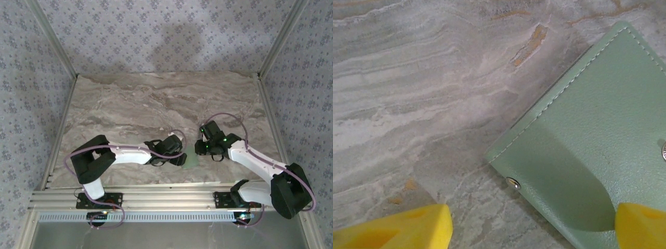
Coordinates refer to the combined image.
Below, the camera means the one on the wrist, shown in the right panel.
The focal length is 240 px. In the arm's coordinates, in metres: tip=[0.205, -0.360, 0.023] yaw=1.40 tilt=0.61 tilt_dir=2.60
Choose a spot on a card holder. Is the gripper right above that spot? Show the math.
Card holder: at (615, 133)
Where the gripper would land: (526, 210)
Error right in the image ≈ 0.033 m
Error up in the image ≈ 0.032 m
Image right, in the arm's axes = (cos(yaw), sin(yaw)) = (cos(1.40), sin(1.40)) = (0.170, 0.985)
Image up, in the arm's axes = (-sin(yaw), cos(yaw)) = (-0.985, 0.170)
Move = error right * image right + error up * image up = 0.033 * (0.170, 0.985) + 0.032 * (-0.985, 0.170) = (-0.026, 0.038) m
Target = tip + move = (0.205, -0.360) + (-0.026, 0.038) = (0.179, -0.322) m
Length of the move = sqrt((-0.026)^2 + 0.038^2) = 0.046 m
Lined up (within 0.02 m)? 0.046 >= 0.02, so no
